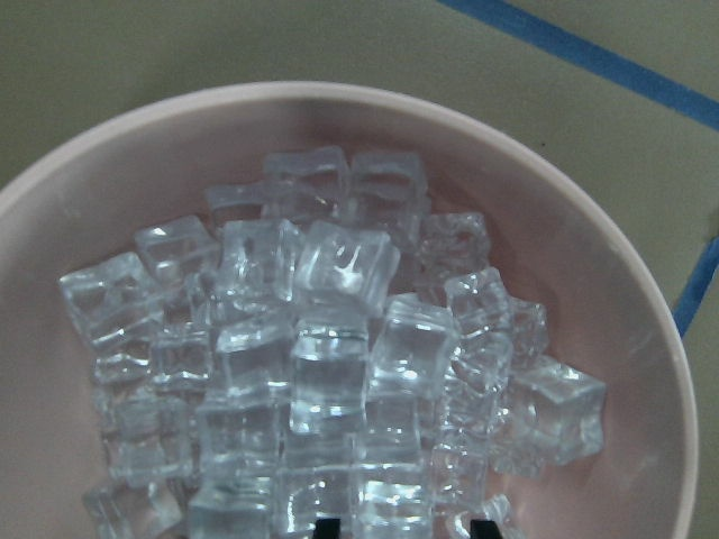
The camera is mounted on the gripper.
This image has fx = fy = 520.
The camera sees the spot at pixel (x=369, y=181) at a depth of 15.3 cm.
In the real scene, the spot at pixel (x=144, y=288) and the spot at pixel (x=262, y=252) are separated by 4.5 cm, point to point.
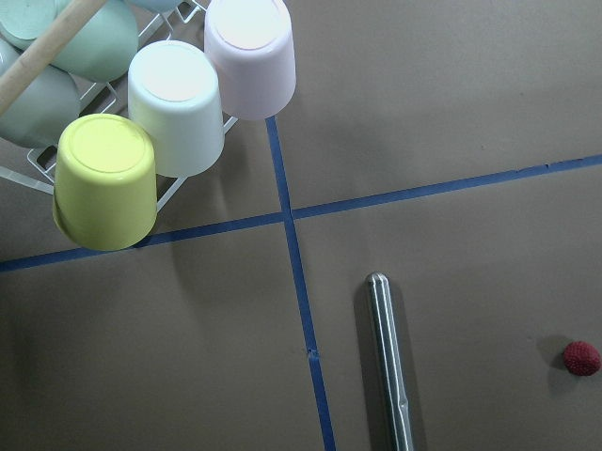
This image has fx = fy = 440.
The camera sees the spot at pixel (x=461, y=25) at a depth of 45.6 cm.
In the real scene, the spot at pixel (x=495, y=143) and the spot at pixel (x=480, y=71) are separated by 7.7 cm, point to point.
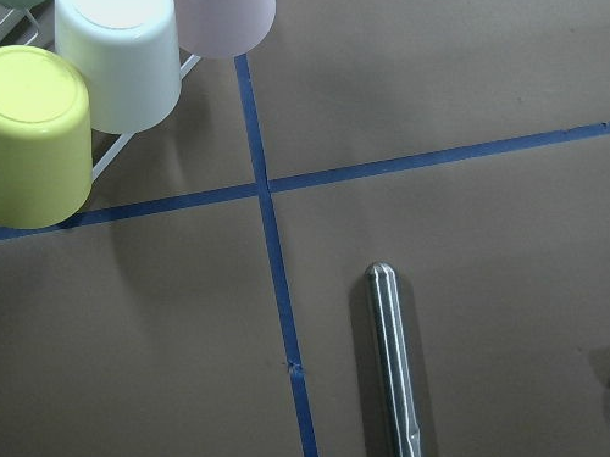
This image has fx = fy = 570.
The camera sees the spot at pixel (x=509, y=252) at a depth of 42.8 cm.
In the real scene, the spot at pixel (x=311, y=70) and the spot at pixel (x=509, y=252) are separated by 20.2 cm, point to point.
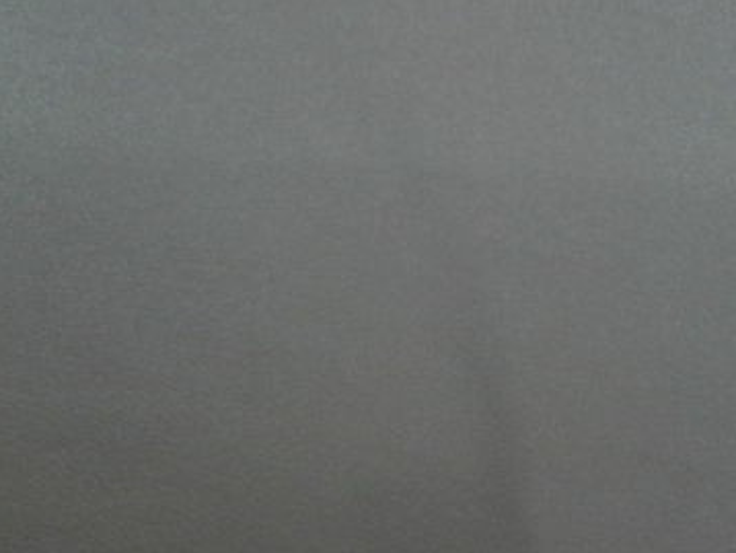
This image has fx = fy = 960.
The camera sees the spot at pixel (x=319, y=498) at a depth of 17.4 cm.
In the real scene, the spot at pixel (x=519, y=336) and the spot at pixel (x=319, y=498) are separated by 4.6 cm, point to point.
